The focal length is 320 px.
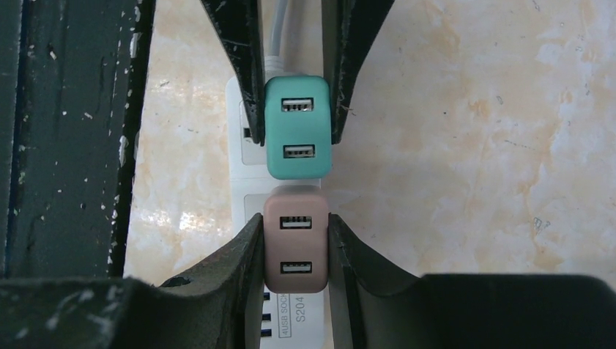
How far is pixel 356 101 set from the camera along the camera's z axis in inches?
7.77

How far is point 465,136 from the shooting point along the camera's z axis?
0.202 m

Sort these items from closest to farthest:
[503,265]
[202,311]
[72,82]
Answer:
[202,311] → [72,82] → [503,265]

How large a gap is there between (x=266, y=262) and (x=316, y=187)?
0.132 ft

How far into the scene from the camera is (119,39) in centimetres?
18.7

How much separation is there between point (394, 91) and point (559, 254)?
15.8 cm

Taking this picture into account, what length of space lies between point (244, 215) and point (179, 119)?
0.235ft

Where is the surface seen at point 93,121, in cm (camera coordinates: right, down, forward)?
(-13.1, -3.2, 19.1)

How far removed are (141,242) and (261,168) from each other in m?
0.092

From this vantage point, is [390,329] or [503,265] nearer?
[390,329]

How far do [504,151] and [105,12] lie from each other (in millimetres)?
261

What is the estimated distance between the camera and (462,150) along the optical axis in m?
0.202

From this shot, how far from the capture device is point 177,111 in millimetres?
194

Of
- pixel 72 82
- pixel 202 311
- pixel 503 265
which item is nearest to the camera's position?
pixel 202 311

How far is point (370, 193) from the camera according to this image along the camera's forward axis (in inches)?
8.00

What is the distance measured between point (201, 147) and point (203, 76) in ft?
0.142

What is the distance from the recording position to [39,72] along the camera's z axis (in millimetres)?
186

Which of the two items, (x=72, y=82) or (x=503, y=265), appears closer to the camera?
(x=72, y=82)

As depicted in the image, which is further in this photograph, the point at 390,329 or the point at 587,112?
the point at 587,112

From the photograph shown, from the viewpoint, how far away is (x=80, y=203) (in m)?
0.195

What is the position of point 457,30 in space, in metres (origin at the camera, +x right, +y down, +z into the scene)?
(0.093, -0.089, 0.195)

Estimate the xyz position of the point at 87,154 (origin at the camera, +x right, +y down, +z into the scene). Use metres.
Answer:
(-0.135, -0.012, 0.193)

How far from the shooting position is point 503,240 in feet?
0.686
